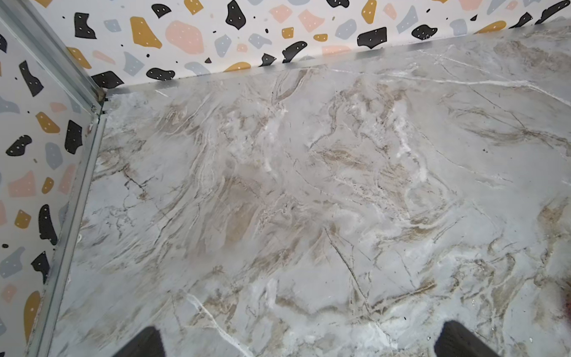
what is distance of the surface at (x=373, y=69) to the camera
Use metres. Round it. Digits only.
0.49

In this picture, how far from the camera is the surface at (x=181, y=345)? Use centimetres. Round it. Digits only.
31

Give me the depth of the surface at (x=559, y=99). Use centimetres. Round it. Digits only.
41

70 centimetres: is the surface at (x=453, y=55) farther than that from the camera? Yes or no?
No.

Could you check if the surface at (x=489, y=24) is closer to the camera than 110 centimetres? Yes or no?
Yes.

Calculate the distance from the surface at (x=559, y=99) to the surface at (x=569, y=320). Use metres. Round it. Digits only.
0.31

